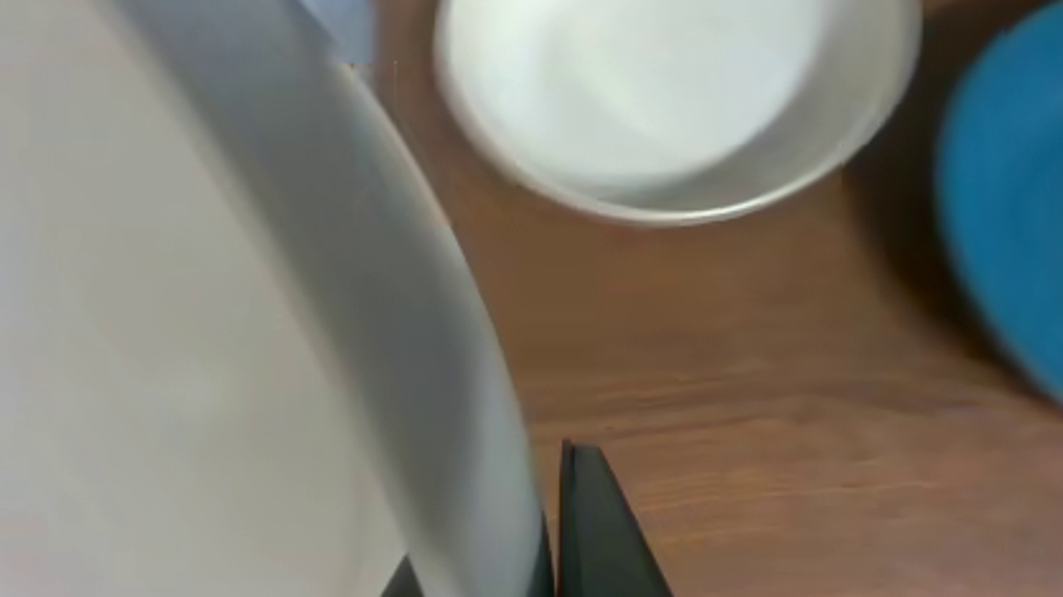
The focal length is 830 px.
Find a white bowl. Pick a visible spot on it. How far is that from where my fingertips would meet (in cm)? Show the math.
Where the fingertips would meet: pixel (507, 495), depth ≈ 9.5 cm
White bowl: pixel (677, 21), depth ≈ 42.2 cm
Ahead = object depth − fingertip depth = 42.2 − 9.5 = 32.7 cm
Right of the fingertips ≈ 8.7 cm
Down from the fingertips ≈ -12.2 cm
Total distance = √(ahead² + right² + down²) = √(32.7² + 8.7² + (-12.2)²) = 36.0 cm
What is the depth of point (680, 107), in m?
0.401
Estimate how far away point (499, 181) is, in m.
0.403
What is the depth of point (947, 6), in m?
0.401
